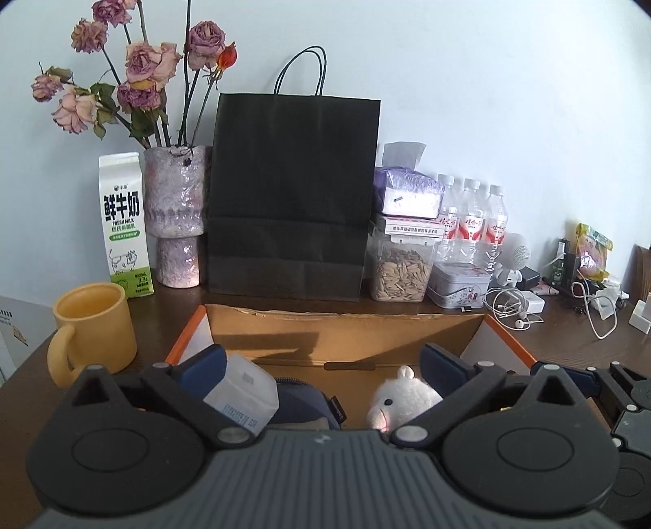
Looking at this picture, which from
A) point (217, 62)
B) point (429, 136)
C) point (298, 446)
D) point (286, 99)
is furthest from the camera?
point (429, 136)

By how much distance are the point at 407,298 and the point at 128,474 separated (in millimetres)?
506

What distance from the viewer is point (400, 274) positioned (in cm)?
49.2

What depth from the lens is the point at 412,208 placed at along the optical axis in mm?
443

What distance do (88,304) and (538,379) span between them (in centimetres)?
41.8

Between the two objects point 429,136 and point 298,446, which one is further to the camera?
point 429,136

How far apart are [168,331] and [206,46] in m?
0.385

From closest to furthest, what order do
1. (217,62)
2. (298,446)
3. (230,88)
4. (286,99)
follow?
(298,446) < (217,62) < (286,99) < (230,88)

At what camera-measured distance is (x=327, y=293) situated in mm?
499

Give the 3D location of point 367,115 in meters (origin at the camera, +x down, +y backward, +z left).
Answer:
(-0.231, -0.406, -0.066)

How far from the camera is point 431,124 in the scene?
1.699 feet

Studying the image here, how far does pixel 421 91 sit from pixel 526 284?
0.477 metres

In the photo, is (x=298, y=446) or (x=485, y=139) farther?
(x=485, y=139)

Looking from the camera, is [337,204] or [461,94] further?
[461,94]

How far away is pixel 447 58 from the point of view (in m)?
0.468

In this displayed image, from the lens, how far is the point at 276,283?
49.1 centimetres

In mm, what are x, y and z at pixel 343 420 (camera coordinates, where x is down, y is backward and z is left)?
(118, -222, -16)

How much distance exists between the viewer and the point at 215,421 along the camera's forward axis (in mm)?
62

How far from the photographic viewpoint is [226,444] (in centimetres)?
5.4

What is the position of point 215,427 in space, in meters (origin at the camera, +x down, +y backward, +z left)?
(0.036, -0.060, 0.025)

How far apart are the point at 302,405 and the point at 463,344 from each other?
0.225m

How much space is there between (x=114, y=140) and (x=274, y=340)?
54.2 centimetres

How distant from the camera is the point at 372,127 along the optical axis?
411 mm
